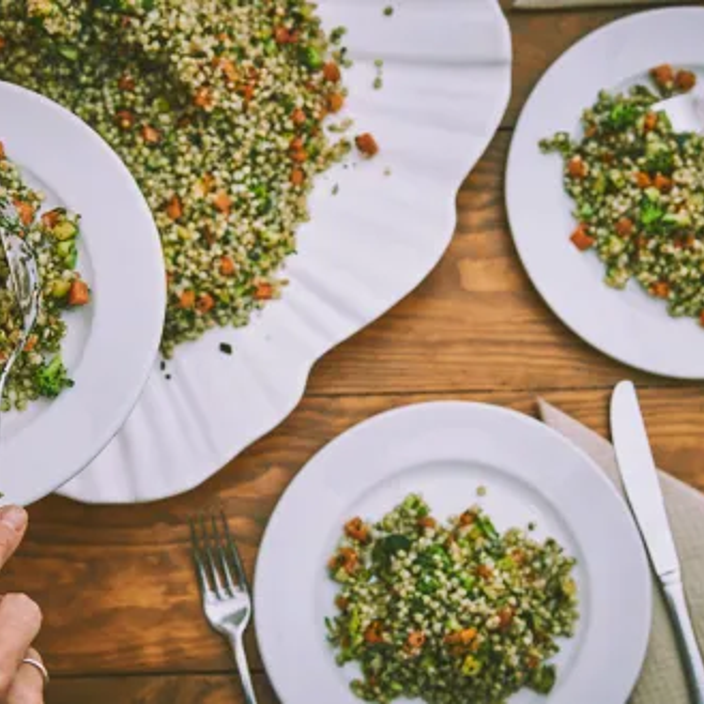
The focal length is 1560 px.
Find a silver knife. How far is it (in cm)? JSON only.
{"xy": [655, 527], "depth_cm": 82.5}
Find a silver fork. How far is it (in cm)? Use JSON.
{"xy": [20, 292], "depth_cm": 69.0}
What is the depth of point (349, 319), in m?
0.823
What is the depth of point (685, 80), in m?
0.838
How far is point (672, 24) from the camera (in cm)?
83.4
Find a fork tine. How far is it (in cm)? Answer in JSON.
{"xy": [210, 557], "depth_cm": 82.8}
